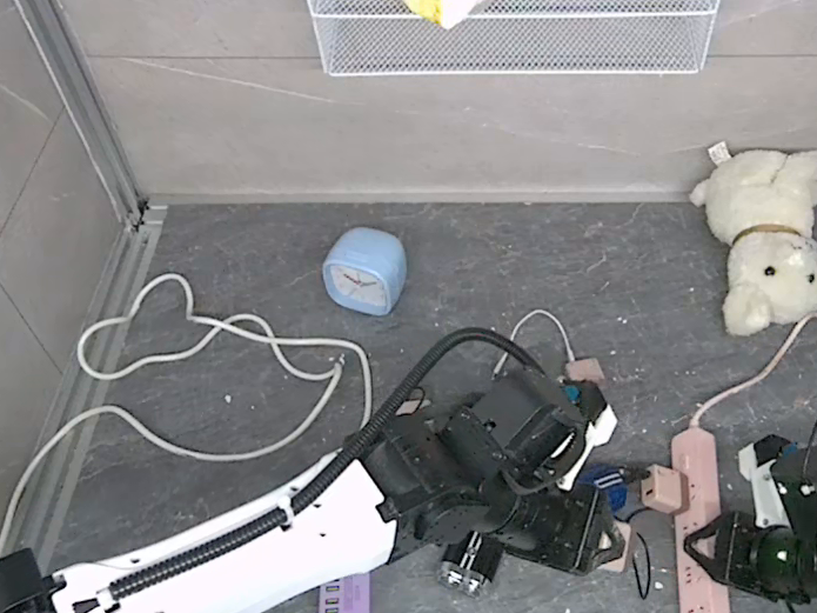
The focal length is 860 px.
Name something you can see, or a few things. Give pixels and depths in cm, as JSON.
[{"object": "cream teddy bear", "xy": [778, 267], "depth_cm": 104.9}]
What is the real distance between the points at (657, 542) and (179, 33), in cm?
82.7
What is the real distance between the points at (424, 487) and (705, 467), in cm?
48.5
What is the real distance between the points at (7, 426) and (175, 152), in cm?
43.7
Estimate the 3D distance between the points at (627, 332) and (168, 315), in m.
0.59
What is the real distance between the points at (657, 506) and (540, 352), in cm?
25.4
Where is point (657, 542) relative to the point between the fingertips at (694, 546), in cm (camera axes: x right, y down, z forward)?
-3.2, 0.6, 3.1
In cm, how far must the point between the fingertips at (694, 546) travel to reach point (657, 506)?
5.4
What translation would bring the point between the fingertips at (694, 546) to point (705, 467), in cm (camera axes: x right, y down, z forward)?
2.2, -7.2, 4.0
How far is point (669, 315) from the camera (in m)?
1.11
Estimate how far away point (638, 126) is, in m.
1.19
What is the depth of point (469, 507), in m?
0.55
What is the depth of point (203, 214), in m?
1.23
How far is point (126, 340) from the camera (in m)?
1.09
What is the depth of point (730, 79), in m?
1.11
